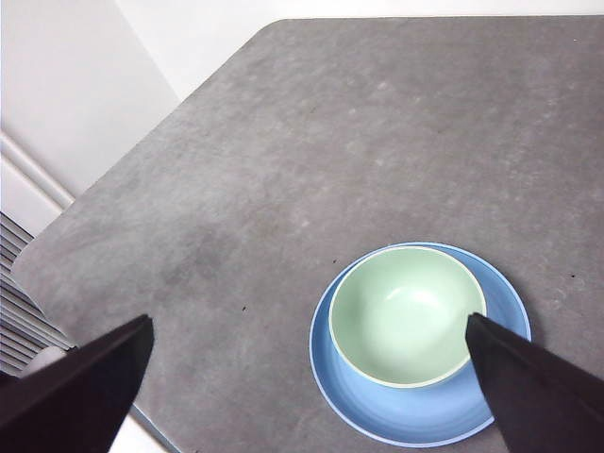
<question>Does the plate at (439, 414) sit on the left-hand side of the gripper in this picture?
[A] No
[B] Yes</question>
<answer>[A] No</answer>
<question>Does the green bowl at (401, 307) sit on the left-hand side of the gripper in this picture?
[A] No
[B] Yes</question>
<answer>[A] No</answer>
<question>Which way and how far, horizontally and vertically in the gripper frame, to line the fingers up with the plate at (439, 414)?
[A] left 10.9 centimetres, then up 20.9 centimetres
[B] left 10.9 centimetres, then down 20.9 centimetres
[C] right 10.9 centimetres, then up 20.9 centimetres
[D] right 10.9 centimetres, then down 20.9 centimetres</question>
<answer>[D] right 10.9 centimetres, then down 20.9 centimetres</answer>
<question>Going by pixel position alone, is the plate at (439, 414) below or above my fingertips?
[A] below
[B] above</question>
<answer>[A] below</answer>
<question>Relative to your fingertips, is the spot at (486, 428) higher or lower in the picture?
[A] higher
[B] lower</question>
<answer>[B] lower</answer>
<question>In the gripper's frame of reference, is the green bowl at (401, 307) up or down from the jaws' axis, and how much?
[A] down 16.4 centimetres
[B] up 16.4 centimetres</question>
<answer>[A] down 16.4 centimetres</answer>
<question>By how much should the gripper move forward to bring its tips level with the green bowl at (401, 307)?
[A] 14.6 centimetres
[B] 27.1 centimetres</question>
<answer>[B] 27.1 centimetres</answer>
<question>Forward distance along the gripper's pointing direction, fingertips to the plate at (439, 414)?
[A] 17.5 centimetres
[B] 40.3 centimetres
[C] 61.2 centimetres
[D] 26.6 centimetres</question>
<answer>[A] 17.5 centimetres</answer>
